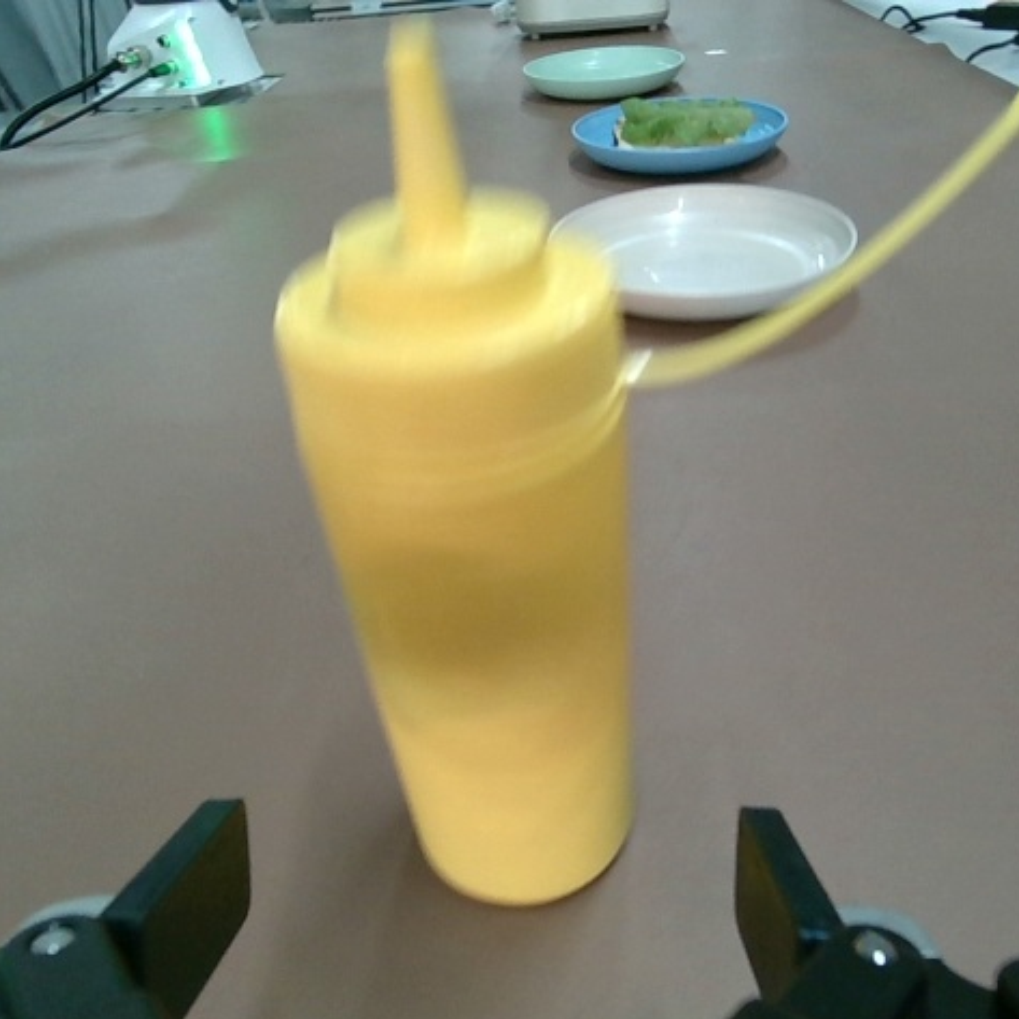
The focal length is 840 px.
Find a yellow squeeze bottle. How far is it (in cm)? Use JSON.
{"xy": [451, 339], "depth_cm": 13.3}
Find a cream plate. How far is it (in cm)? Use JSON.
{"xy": [709, 248], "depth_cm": 56.4}
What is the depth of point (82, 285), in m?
0.62
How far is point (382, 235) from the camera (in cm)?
14.1
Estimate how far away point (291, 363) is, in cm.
13.6
